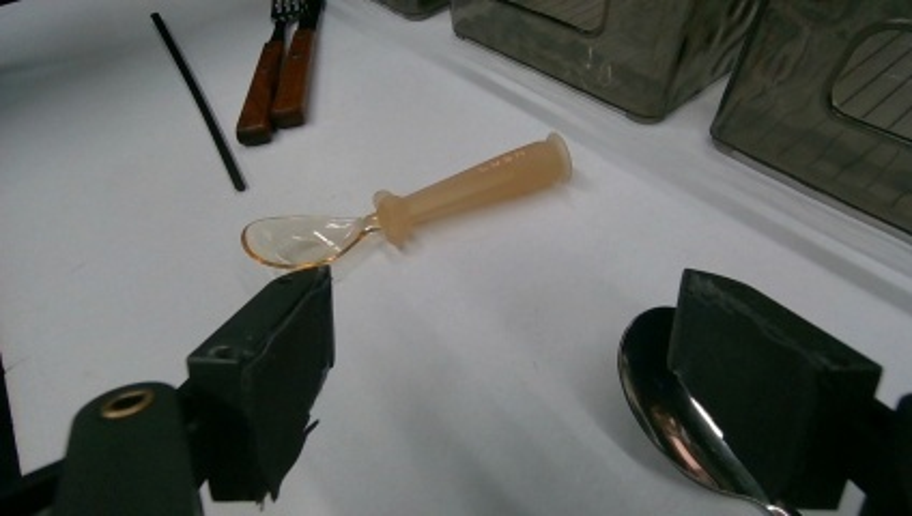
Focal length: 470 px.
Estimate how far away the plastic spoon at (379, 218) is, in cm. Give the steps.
True span ≈ 13.3 cm
Edges: (252, 256), (570, 162)
Span in the image = √((570 − 252)² + (256 − 162)²) = 332 px
Distance from the camera = focal length × true span ÷ span in the image = 470 × 13.3 ÷ 332 = 18.8 cm
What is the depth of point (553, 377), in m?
0.142
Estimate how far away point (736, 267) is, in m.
0.160
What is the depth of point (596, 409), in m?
0.134
